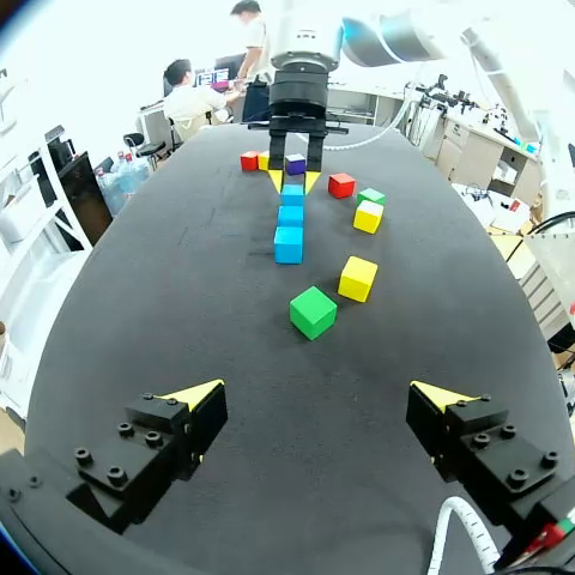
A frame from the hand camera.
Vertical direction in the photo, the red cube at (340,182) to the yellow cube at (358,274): down.
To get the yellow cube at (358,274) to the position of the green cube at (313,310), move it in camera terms 1.7 inches to the left, 1.3 inches down and 1.1 inches back.
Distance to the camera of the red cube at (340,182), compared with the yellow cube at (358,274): farther.
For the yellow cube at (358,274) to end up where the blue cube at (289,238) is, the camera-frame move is 2.8 inches to the left, 1.6 inches up and 1.0 inches forward.
